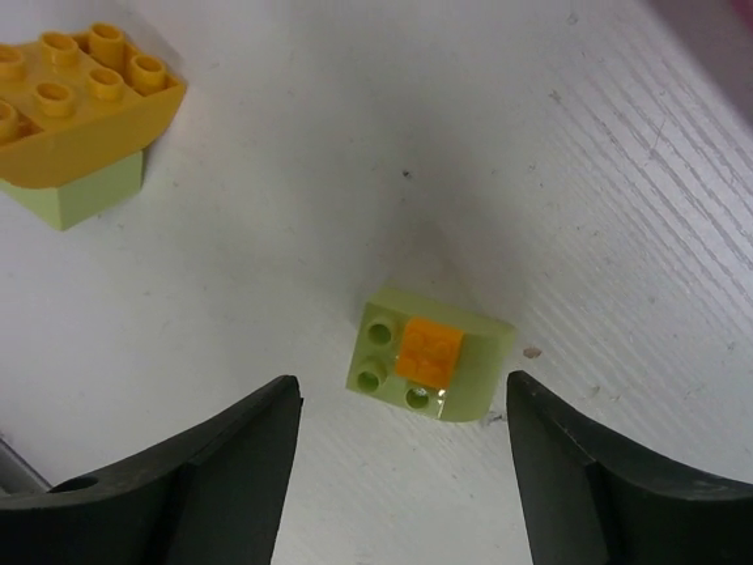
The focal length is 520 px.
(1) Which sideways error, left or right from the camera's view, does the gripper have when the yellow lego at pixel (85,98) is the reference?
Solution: right
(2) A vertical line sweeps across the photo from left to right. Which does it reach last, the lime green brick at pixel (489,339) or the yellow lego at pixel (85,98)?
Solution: the lime green brick
